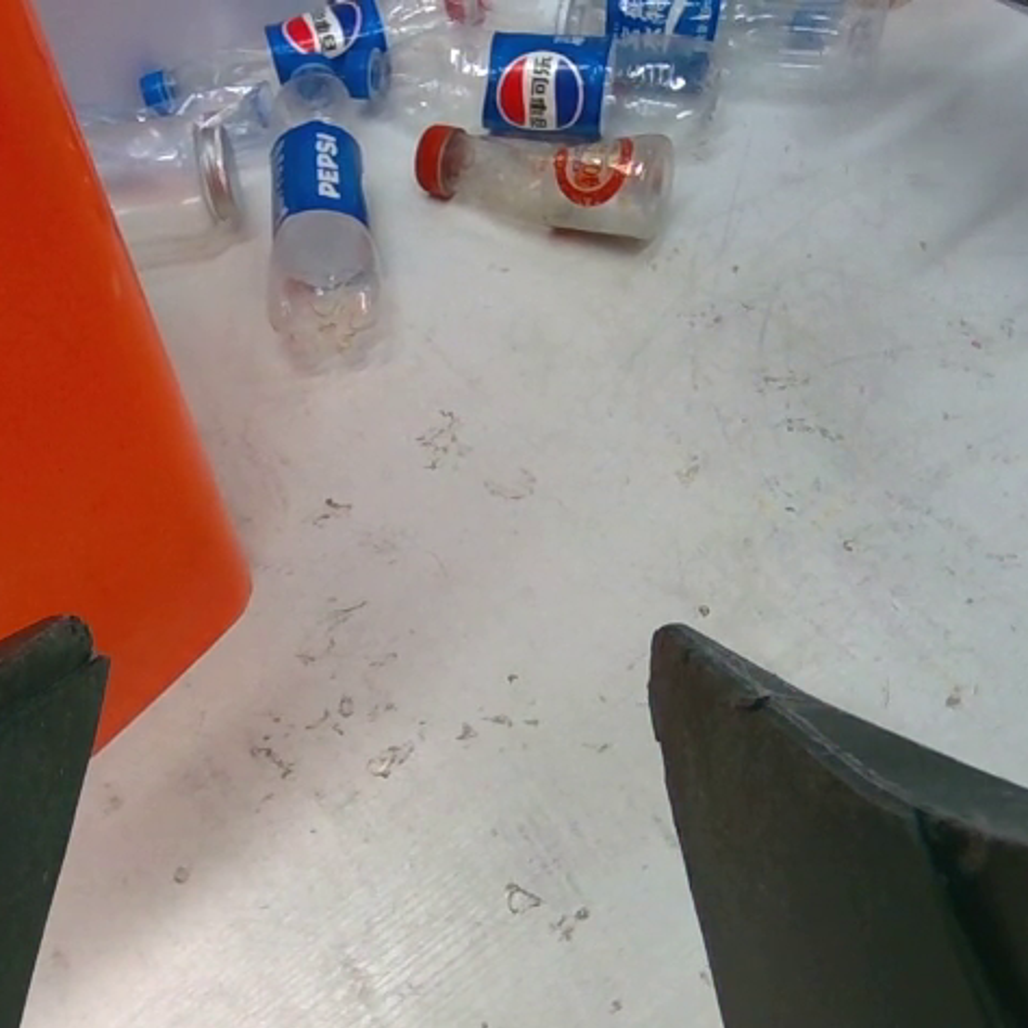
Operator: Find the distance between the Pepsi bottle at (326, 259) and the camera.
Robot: About 51.0 centimeters
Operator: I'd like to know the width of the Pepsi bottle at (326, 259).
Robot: About 5.1 centimeters
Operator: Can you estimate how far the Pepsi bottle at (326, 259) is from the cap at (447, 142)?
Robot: About 12.4 centimeters
